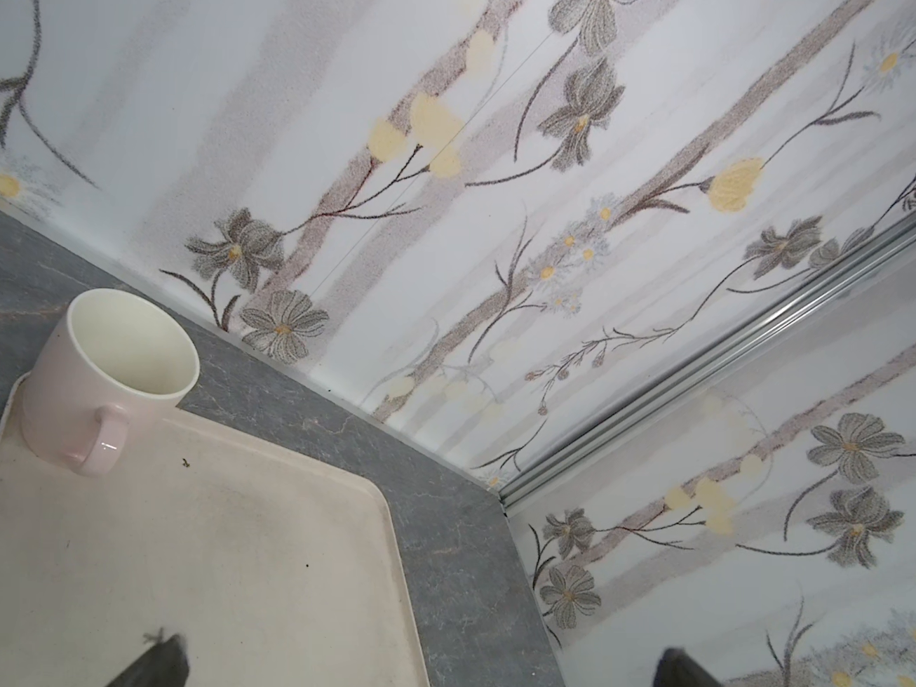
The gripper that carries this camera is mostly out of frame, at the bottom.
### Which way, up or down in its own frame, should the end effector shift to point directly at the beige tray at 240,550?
Down

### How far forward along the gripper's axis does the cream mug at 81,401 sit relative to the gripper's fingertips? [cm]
18 centimeters

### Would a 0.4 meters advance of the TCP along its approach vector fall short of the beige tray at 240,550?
No

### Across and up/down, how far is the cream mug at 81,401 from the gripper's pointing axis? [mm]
192 millimeters left, then 36 millimeters down

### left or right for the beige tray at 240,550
Left

